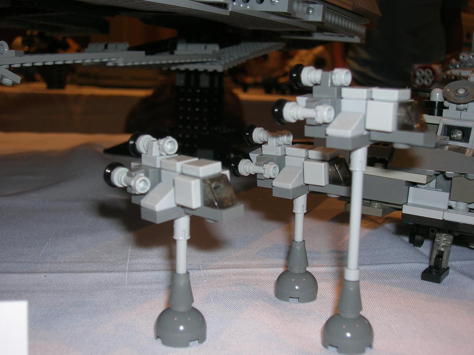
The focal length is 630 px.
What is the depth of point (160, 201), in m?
0.176
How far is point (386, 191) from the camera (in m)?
0.250
